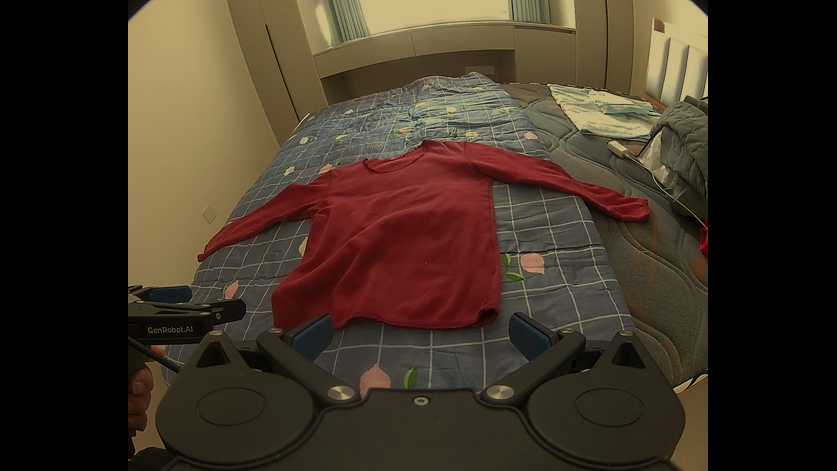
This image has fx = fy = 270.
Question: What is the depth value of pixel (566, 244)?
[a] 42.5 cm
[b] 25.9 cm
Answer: [a] 42.5 cm

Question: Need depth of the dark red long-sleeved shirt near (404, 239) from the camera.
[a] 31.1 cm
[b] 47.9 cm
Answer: [b] 47.9 cm

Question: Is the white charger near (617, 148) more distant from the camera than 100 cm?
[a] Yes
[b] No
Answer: [b] No

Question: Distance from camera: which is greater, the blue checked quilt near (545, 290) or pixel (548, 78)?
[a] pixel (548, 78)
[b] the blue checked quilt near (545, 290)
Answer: [a] pixel (548, 78)

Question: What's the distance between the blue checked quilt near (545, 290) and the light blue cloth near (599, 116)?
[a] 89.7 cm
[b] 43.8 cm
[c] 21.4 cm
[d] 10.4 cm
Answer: [a] 89.7 cm

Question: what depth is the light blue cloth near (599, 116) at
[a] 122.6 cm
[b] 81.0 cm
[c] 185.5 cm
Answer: [b] 81.0 cm

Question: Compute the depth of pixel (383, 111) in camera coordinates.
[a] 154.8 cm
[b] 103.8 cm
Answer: [b] 103.8 cm

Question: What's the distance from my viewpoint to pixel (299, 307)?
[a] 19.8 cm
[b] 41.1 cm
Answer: [b] 41.1 cm

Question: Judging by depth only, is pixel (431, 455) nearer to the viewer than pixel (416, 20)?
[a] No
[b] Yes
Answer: [b] Yes

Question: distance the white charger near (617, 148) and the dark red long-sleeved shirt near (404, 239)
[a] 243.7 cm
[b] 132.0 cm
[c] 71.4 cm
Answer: [c] 71.4 cm

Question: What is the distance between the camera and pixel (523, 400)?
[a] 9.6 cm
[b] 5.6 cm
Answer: [b] 5.6 cm

